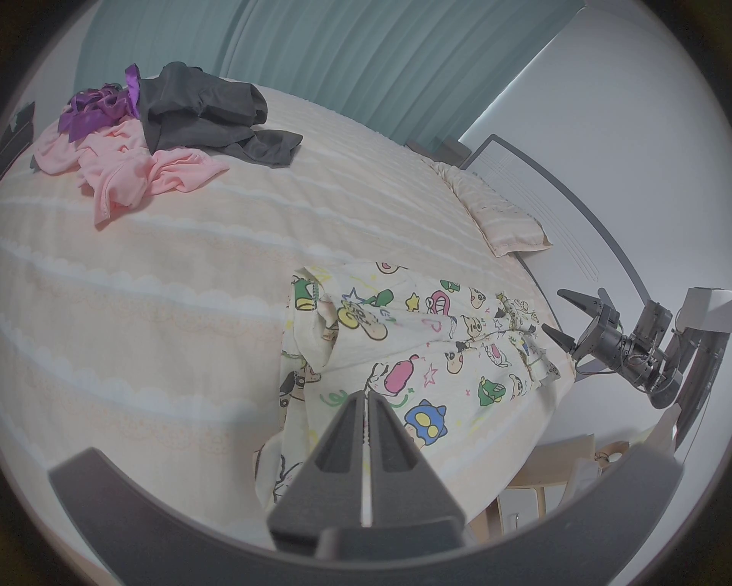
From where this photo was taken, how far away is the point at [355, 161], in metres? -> Approximately 0.430 m
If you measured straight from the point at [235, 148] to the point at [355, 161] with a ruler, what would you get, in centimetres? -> Approximately 29.1 cm
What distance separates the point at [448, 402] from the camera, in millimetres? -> Approximately 166 mm
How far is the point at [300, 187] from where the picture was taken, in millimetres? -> Approximately 259 mm
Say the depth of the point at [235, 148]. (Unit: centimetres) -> Approximately 21.9 cm
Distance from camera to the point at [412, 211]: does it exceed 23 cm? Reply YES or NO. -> YES
